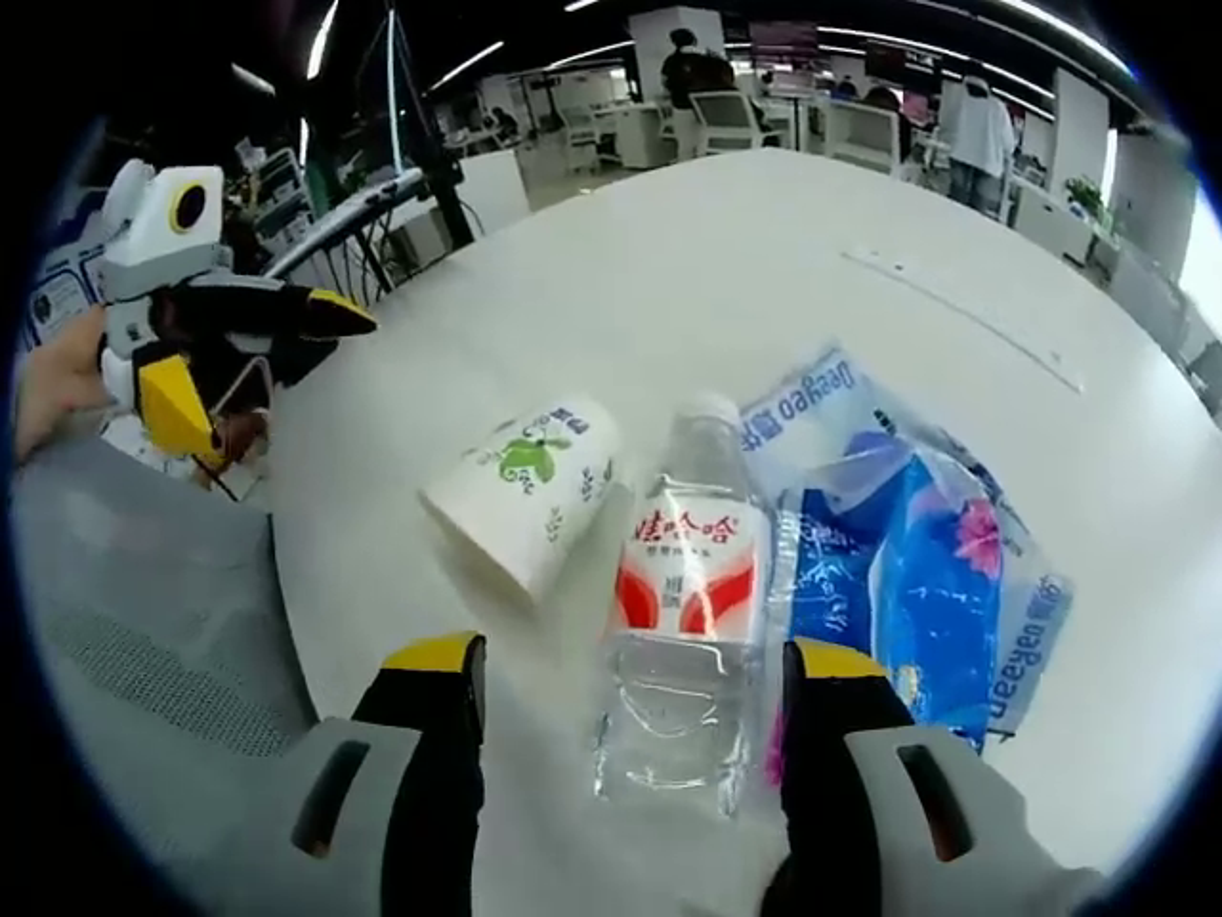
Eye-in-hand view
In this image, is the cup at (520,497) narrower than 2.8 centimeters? No
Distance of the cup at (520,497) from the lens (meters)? 0.14 meters
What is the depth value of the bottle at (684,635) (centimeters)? 11 centimeters
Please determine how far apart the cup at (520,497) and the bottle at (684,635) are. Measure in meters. 0.08 meters
